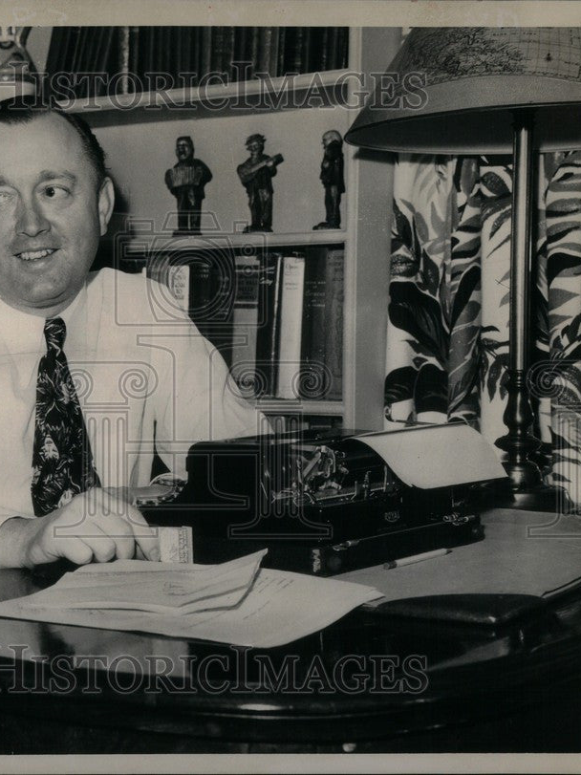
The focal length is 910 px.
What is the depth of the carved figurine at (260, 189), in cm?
170.5
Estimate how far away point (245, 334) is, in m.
1.603
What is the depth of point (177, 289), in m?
1.623
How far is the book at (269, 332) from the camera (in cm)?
160.5
